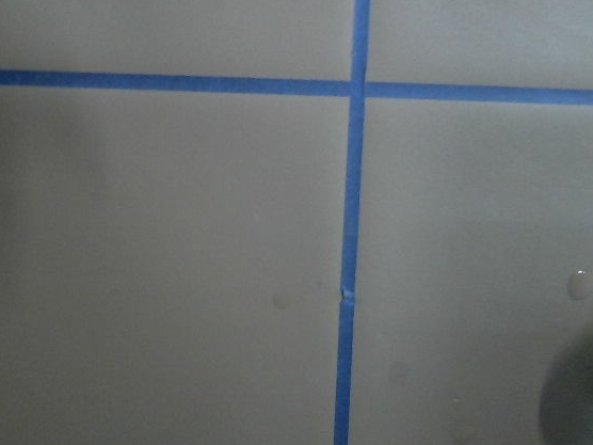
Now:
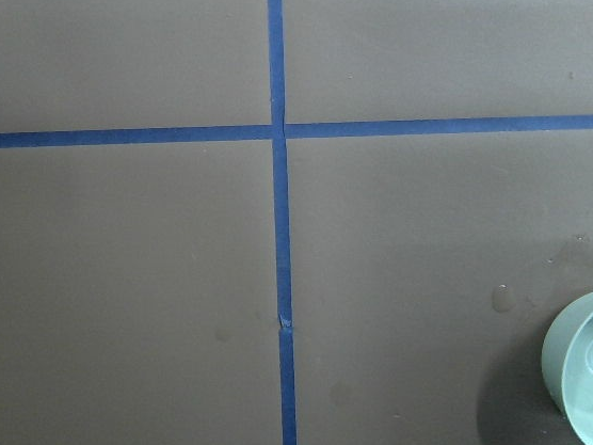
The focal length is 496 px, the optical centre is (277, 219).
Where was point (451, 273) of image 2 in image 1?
[528, 255]
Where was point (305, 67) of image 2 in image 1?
[392, 21]
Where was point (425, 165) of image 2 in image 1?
[511, 137]
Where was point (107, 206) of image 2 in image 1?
[169, 157]
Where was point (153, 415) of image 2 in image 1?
[202, 380]
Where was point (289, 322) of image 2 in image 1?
[351, 294]
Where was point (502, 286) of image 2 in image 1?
[581, 272]
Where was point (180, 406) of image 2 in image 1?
[232, 372]
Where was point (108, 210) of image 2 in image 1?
[170, 162]
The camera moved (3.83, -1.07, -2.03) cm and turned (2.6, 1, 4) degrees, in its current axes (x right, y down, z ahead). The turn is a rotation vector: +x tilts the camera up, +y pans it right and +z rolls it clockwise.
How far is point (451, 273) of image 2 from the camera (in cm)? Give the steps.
Match in image 1: (528, 255)
Lens distortion: small
Corrected for the turn = (528, 255) rotated by (-2.6, -1, -4) degrees = (521, 260)
Shift in x = 521 - 451 = 70 px
Pixels from centre = 521 - 277 = 244 px
Depth = (focal length * move right - pixels from centre * move ahead) / shift = (496 * 3.83 - 244 * (-2.03)) / 70 = (1899.68 - (-495.32)) / 70 = 2395 / 70 = 34.2 cm
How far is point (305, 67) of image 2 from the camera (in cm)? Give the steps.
Match in image 1: (392, 21)
Lens distortion: small
Corrected for the turn = (392, 21) rotated by (-2.6, -1, -4) degrees = (368, 40)
Shift in x = 368 - 305 = 63 px
Pixels from centre = 368 - 277 = 91 px
Depth = (focal length * move right - pixels from centre * move ahead) / shift = (496 * 3.83 - 91 * (-2.03)) / 63 = (1899.68 - (-184.73)) / 63 = 2084.41 / 63 = 33.1 cm
